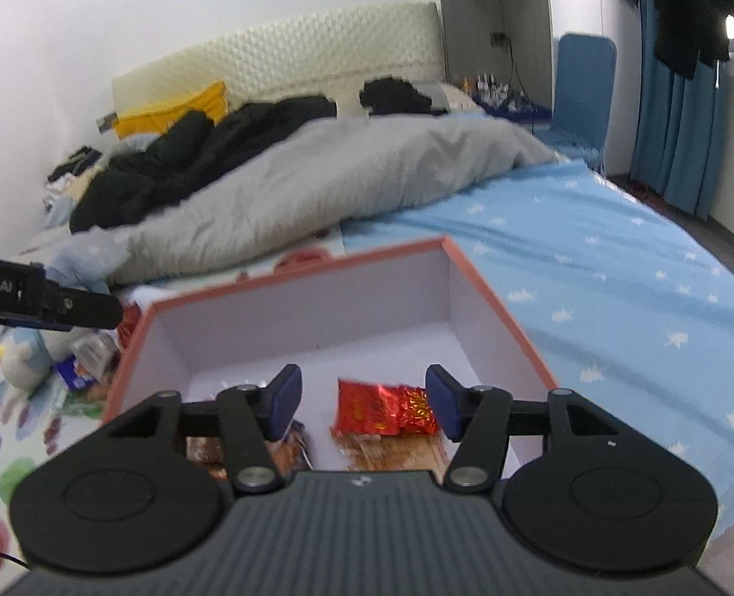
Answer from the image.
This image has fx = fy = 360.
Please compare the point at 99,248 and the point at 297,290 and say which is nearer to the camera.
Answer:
point at 297,290
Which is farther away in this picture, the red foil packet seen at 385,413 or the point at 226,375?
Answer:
point at 226,375
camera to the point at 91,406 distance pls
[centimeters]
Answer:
36.9
